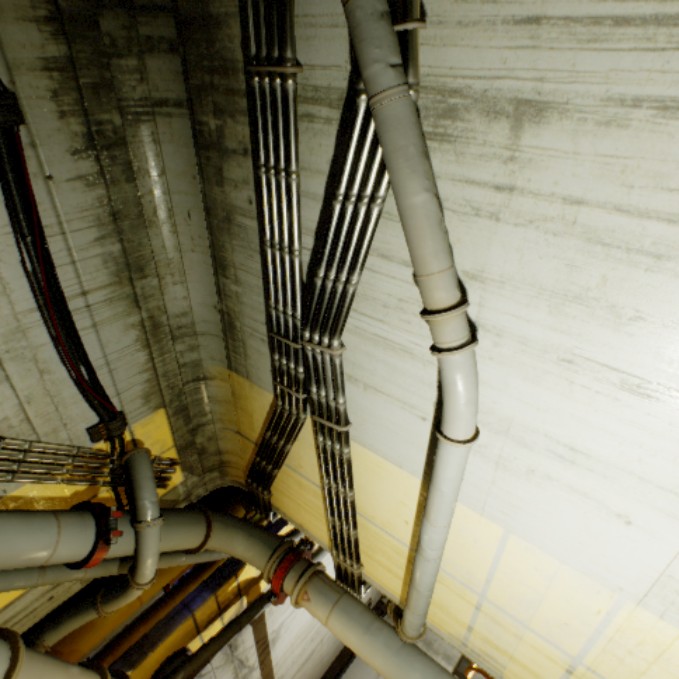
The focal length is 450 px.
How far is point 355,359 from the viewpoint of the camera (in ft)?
13.0

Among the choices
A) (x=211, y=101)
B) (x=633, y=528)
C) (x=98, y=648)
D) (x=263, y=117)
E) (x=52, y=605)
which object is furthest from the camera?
(x=98, y=648)

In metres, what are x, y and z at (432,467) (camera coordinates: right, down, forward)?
(0.75, 1.04, 3.54)

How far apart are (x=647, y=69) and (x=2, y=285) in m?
4.47

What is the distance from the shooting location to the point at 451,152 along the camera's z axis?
2705 millimetres

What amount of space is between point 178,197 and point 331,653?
15.5m

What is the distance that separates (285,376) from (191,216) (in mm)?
1848

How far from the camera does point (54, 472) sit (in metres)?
4.47

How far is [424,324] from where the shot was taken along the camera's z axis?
332 centimetres

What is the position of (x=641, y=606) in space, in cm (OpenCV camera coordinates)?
(216, 191, 308)

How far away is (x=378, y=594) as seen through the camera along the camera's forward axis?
53.5 ft

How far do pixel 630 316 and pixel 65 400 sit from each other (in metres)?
4.77

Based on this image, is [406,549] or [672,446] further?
[406,549]

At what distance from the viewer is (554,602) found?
359 cm

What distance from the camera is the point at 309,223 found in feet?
12.0

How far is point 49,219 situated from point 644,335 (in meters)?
4.40

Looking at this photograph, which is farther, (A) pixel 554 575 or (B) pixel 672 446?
(A) pixel 554 575

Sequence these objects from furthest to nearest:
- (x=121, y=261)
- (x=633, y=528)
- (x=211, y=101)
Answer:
(x=121, y=261), (x=211, y=101), (x=633, y=528)

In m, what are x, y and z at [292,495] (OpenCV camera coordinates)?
(-0.62, 2.06, 5.77)

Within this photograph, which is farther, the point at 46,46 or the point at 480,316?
the point at 46,46

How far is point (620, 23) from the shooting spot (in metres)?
2.02

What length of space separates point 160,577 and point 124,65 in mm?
5983

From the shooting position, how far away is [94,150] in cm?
392
